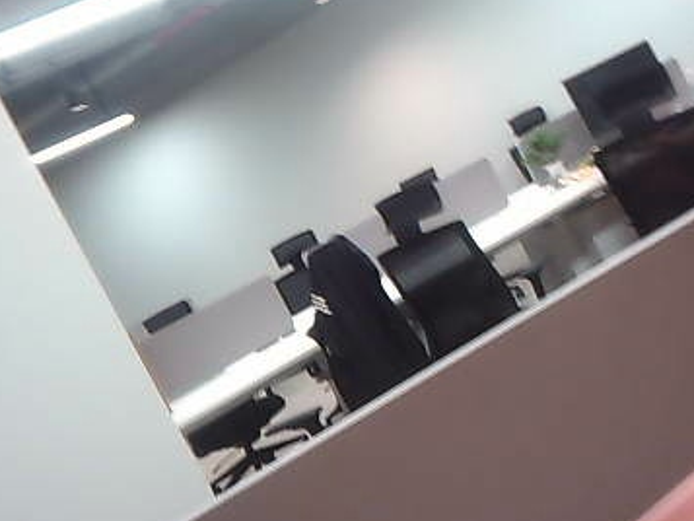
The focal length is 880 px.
the spot at <193, 67> distance from lens: 6.13 m.
farther one between the spot at <164, 496> and the spot at <391, 275>: The spot at <391, 275>.
larger camera distance the spot at <148, 269> or the spot at <455, 296>: The spot at <148, 269>.
depth of the spot at <463, 520>: 0.85 m.
sensor-to-spot at <104, 420> distance: 2.33 m.
